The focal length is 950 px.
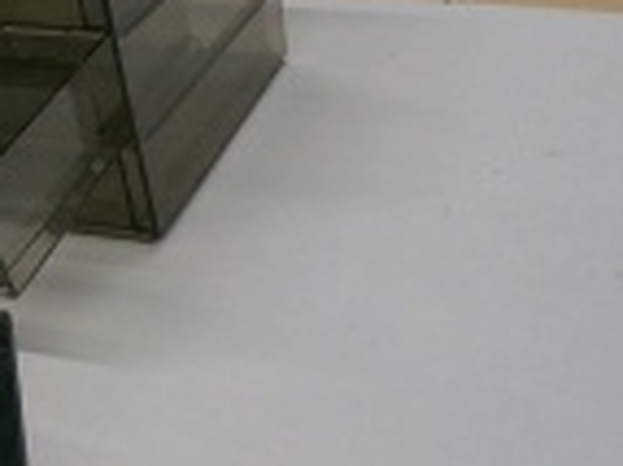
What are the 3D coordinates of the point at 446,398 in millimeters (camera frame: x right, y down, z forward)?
(35, 43, 241)

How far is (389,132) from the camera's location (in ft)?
1.156

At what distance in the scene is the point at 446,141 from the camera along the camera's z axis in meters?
0.345

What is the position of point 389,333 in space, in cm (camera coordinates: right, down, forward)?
(2.2, 2.8, 26.3)

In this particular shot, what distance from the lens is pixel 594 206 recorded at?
1.001 ft

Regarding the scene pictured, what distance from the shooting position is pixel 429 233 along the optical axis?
300mm

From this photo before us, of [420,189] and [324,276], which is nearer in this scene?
[324,276]

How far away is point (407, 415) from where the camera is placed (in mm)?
237

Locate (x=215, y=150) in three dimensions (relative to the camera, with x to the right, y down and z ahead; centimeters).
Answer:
(-3.3, -2.9, 34.1)

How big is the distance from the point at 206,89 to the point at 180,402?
0.123m

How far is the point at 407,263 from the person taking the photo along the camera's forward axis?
0.288 metres

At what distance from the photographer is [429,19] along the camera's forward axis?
0.433 meters

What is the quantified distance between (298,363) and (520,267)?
7.6 cm

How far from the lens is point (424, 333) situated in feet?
0.860

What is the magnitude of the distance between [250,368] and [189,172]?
89mm

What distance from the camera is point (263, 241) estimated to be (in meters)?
0.304

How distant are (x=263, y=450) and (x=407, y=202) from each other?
11.3 cm

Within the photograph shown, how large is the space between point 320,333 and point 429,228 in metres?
0.058

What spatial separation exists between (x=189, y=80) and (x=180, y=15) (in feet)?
0.071
